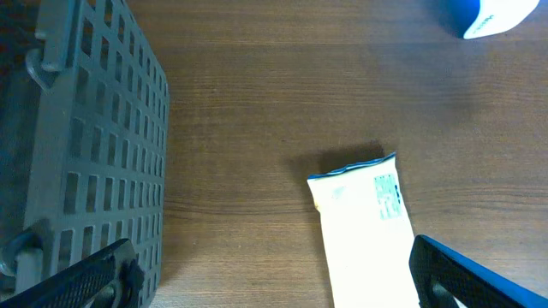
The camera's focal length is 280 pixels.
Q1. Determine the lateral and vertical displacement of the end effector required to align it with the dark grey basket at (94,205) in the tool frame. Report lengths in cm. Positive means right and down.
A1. -13.9, 5.6

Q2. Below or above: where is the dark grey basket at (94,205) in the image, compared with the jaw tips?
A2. above

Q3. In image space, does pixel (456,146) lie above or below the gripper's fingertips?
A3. above

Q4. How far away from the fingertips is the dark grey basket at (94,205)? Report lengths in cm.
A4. 18.2

